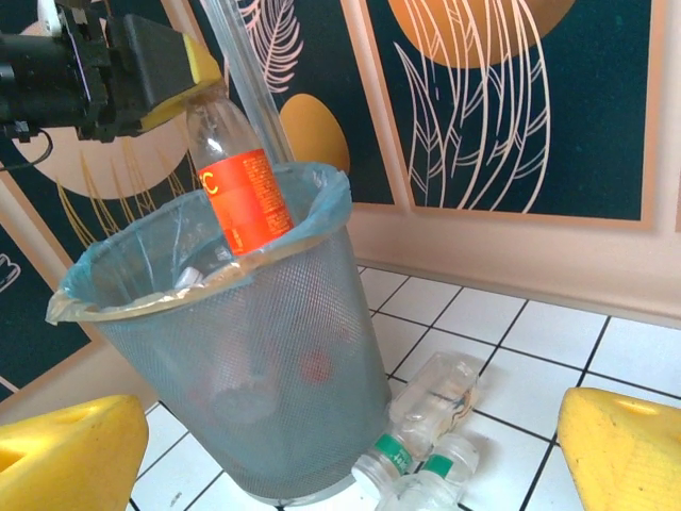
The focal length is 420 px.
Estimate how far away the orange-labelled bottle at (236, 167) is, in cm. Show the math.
Physical span ≈ 5.4 cm
Endpoints: (202, 182), (265, 155)
Span in the image = √((265 - 202)² + (182 - 155)²) = 69 px
Depth = focal length · physical span / span in the image = 420 · 5.4 / 69 = 32.9 cm
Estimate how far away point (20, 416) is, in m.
0.585
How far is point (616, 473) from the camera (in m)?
0.074
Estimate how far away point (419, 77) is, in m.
0.552
